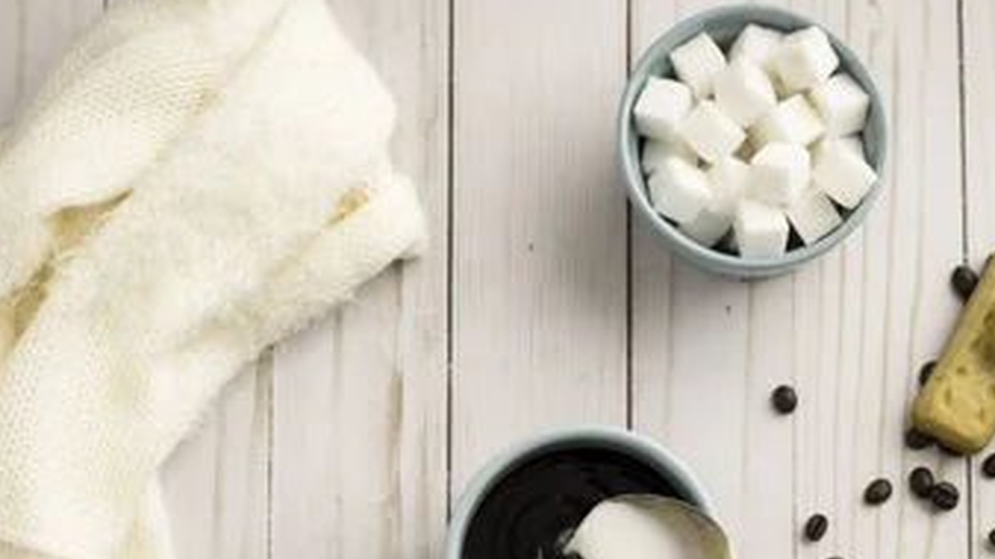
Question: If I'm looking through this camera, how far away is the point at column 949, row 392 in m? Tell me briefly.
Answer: Looks like 0.837 metres.

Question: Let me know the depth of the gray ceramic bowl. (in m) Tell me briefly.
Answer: Roughly 0.825 metres.

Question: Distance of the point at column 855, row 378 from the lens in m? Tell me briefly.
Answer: Approximately 0.852 metres.

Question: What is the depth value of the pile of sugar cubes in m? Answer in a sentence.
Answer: Its depth is about 0.819 metres.

